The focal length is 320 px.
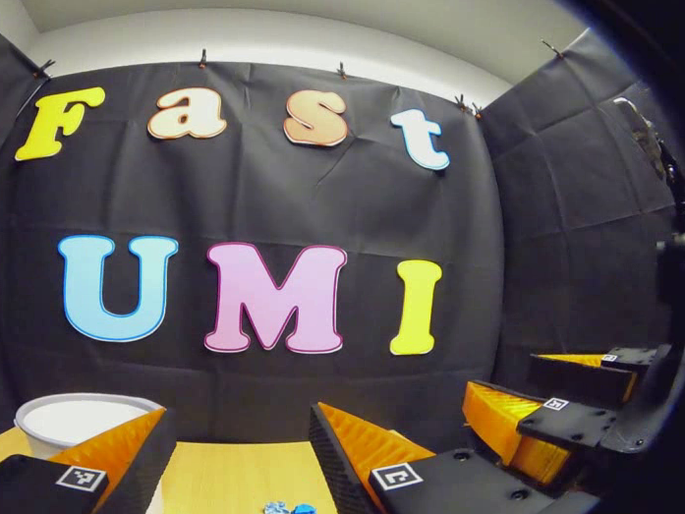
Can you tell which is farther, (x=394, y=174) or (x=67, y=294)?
(x=394, y=174)

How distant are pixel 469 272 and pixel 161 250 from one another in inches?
33.71

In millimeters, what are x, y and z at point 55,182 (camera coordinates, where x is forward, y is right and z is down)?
(569, -751, -262)

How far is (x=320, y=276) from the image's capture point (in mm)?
763

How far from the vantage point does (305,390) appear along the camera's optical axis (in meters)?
0.71

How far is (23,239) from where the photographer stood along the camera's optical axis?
514 mm

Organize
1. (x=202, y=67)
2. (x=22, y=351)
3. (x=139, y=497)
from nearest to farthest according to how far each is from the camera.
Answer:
(x=139, y=497)
(x=22, y=351)
(x=202, y=67)

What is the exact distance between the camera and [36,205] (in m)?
0.54

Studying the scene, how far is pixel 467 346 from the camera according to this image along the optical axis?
34.52 inches

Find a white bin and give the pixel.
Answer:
(82,421)

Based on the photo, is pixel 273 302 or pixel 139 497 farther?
pixel 273 302

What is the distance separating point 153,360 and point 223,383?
7.17 inches

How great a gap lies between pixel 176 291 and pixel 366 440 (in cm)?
67.3

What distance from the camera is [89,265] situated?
0.57 m

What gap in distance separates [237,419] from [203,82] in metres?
1.09

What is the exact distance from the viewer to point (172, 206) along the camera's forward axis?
0.67m

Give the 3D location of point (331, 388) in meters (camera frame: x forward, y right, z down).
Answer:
(0.732, -0.008, 0.371)

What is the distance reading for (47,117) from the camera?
1.881ft
